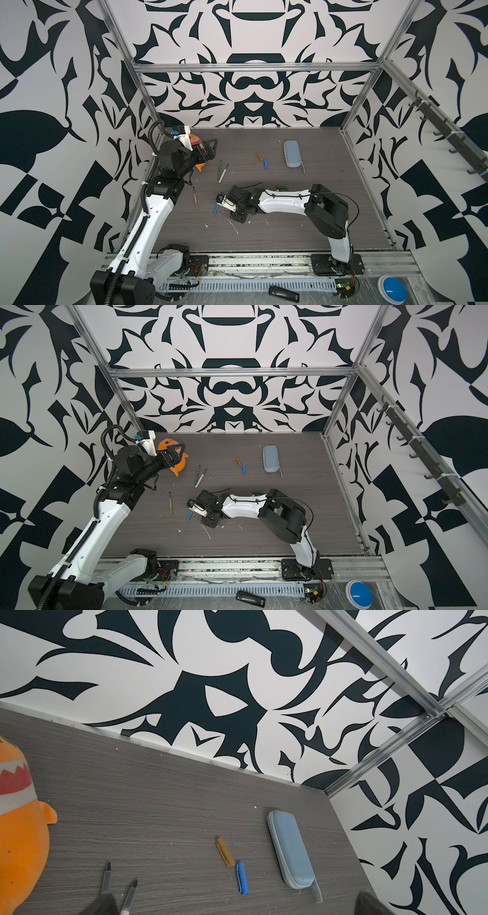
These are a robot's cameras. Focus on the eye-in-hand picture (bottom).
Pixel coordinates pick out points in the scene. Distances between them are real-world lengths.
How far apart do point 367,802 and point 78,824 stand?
2.855 ft

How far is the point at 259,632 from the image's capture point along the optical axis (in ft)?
1.559

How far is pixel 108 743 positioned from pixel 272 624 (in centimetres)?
39.0

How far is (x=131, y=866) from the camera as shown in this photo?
376mm

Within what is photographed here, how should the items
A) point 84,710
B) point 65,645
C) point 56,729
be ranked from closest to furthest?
1. point 65,645
2. point 56,729
3. point 84,710

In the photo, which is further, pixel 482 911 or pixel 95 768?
pixel 482 911

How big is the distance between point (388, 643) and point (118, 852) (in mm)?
672

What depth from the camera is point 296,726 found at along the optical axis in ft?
2.273

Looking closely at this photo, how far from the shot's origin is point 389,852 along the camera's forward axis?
79.7 centimetres

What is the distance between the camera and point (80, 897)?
0.315 metres

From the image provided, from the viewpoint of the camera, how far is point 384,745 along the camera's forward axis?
86.0cm

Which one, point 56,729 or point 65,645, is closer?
point 65,645

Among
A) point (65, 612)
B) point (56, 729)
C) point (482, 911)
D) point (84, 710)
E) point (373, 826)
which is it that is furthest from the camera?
point (373, 826)

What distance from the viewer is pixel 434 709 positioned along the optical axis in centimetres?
74.0

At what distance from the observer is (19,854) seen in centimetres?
26.4

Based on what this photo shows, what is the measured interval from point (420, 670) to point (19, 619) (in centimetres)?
84.3

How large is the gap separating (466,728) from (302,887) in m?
0.630

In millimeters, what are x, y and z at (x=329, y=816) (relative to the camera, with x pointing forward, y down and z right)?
(853, 177, 295)

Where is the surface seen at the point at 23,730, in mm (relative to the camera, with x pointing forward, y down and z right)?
(400, -51, -379)

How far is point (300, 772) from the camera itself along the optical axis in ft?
2.818

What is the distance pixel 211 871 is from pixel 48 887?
9.92 inches

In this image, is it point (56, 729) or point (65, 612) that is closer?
point (65, 612)

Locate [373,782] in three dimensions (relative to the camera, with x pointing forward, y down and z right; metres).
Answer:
(0.885, 0.068, 0.456)
